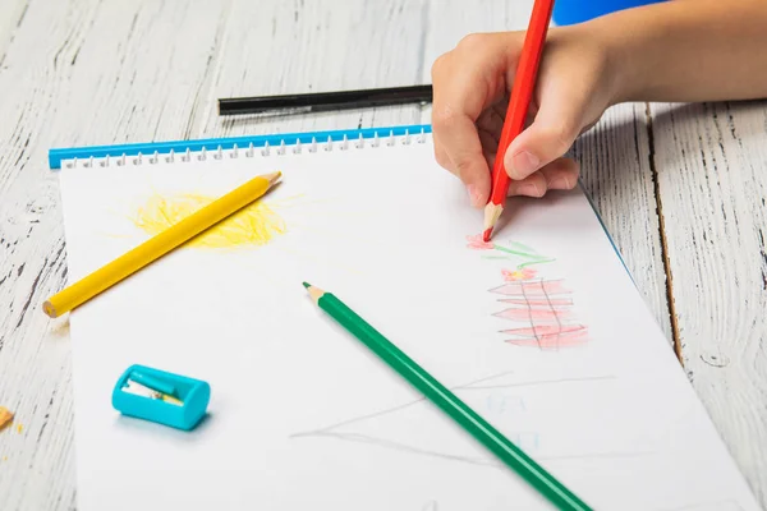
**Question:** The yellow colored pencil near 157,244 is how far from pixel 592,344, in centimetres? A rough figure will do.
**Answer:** 15cm

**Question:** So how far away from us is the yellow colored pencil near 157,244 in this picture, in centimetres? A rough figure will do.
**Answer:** 50cm

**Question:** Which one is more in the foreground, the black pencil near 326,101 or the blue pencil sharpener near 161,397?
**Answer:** The blue pencil sharpener

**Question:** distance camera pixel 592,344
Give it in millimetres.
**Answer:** 472mm

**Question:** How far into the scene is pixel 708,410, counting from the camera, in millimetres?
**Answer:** 461mm

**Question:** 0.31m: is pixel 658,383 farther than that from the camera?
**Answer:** Yep

